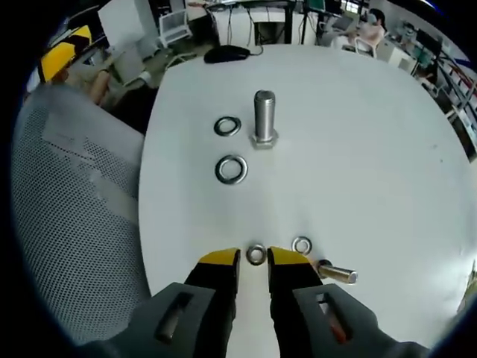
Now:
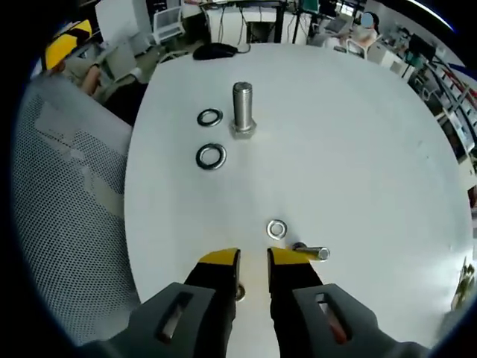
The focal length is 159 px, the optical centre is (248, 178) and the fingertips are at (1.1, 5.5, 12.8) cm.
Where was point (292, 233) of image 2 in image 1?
[317, 250]
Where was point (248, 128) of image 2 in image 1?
[270, 139]
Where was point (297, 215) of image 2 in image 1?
[320, 230]
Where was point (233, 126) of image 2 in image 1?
[254, 137]
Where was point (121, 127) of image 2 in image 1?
[132, 135]
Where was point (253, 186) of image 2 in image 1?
[276, 202]
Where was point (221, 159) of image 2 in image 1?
[242, 172]
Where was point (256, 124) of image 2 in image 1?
[277, 134]
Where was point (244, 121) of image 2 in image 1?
[266, 132]
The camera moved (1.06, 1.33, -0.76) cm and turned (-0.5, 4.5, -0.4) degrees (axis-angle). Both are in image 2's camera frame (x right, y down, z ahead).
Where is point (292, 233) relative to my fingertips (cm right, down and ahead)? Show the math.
Same point in image 1: (317, 250)
Lens distortion: too large to triangulate
Depth ≈ 14.2 cm
Right of the camera ≈ 4.3 cm
Down from the camera ≈ 5.3 cm
From the fingertips = (right, down, depth) − fingertips = (4.3, 5.3, 14.2) − (1.1, 5.5, 12.8) = (3.2, -0.2, 1.4) cm
Between the fingers? maybe
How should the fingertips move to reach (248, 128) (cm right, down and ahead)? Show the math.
Same point in image 1: (270, 139)
Lens distortion: small
Corrected for the turn = (270, 139) rotated by (0.5, -4.5, 0.4) degrees = (258, 138)
Shift in x = 258 − 248 = 10 px
Pixels from centre = 258 − 248 = 10 px
Depth = (focal length × move right − pixels from centre × move ahead) / shift = (159 × 1.06 − 10 × (-0.76)) / 10 = (168.54 − (-7.6)) / 10 = 176.14 / 10 = 17.6 cm
Right of the camera ≈ 0.0 cm
Down from the camera ≈ -5.8 cm
From the fingertips = (right, down, depth) − fingertips = (0.0, -5.8, 17.6) − (1.1, 5.5, 12.8) = (-1.1, -11.3, 4.8) cm
Between the fingers? no
